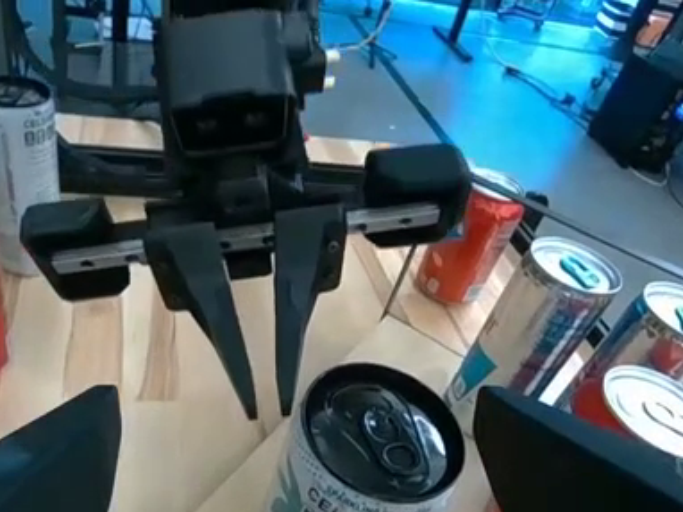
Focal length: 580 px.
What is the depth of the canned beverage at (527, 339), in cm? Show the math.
Physical size ≈ 5.0 cm
Endpoints: (491, 314), (562, 364)
Size in the image = √((562 − 491)² + (364 − 314)²) = 87 px
Depth = focal length × physical size / size in the image = 580 × 5.0 / 87 = 33.3 cm
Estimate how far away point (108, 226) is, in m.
0.246
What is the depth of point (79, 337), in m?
0.466
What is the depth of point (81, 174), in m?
0.609
